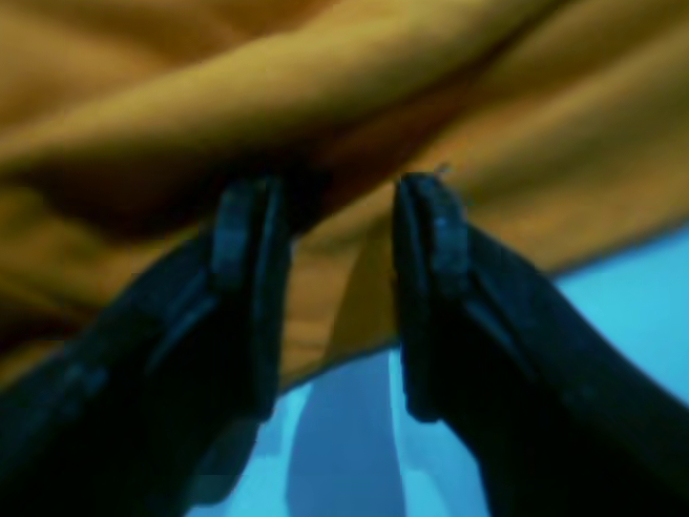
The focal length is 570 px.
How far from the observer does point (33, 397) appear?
62mm

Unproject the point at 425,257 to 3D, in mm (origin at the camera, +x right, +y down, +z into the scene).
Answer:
(12, 0, 85)

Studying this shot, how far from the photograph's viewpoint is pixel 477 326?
7.5cm

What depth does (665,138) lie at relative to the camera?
0.443ft

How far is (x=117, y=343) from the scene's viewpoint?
70 millimetres

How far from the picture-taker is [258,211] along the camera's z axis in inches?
3.65

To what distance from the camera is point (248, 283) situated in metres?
0.085

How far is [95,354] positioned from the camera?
6.8 centimetres

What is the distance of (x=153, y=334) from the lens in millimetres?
72

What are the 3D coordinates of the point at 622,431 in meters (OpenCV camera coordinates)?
(0.027, 0.017, 0.056)

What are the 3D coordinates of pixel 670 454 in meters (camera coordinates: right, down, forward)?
(0.031, 0.018, 0.054)

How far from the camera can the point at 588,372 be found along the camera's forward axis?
6.4 cm
